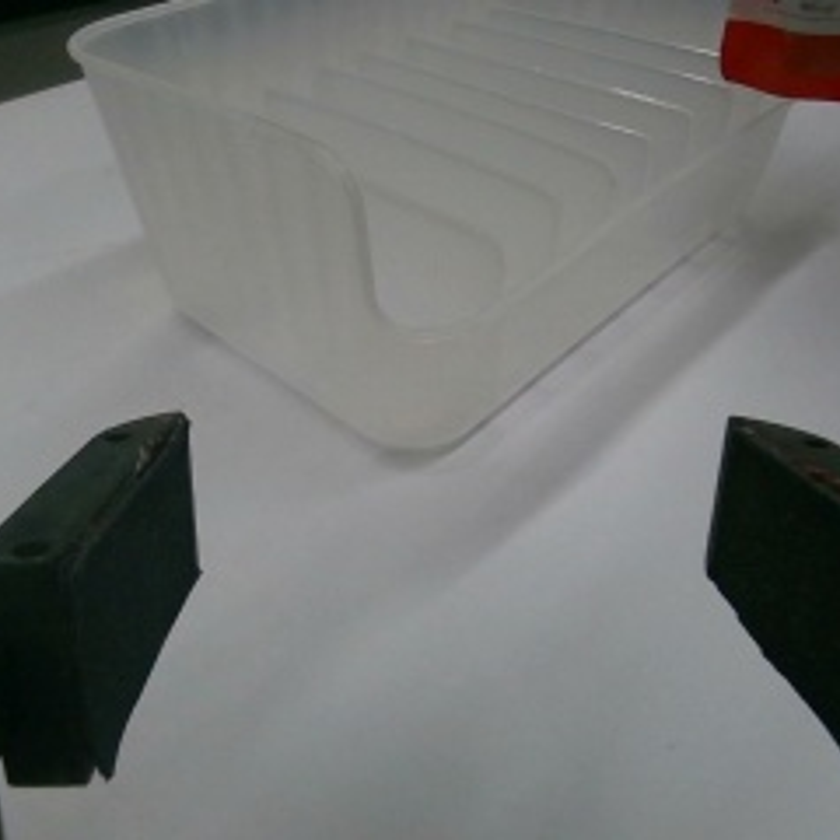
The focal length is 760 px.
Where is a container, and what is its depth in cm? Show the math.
Pixel: (411, 225)
Endpoints: (145, 225), (719, 225)
Span in pixels = 719 - 145 = 574 px
Real span: about 20.7 cm
Depth = focal length * real span / span in pixels = 760 * 20.7 / 574 = 27.4 cm
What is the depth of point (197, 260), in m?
0.23
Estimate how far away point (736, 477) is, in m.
0.10
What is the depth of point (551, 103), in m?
0.32
